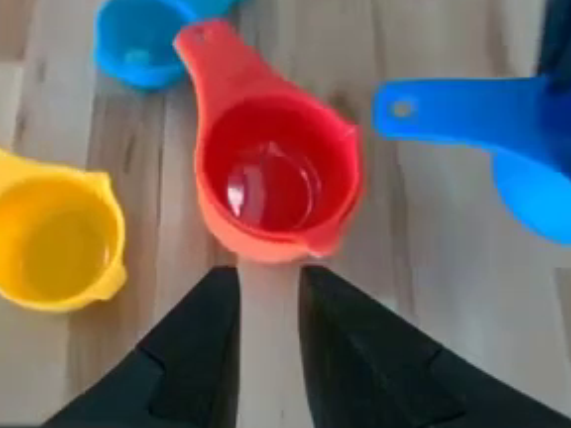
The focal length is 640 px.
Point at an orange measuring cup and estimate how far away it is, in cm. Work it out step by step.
Pixel: (276, 143)
Edges: (194, 149), (353, 125)
Size in the image = √((353 - 194)² + (149 - 125)²) = 161 px
Physical size ≈ 8.3 cm
Depth = focal length × physical size / size in the image = 640 × 8.3 / 161 = 33.0 cm
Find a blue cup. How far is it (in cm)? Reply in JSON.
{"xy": [153, 10], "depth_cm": 38.7}
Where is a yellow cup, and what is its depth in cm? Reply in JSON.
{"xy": [38, 209], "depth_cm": 34.3}
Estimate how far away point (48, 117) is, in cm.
38.4
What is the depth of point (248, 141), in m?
0.352
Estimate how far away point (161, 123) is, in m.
0.388
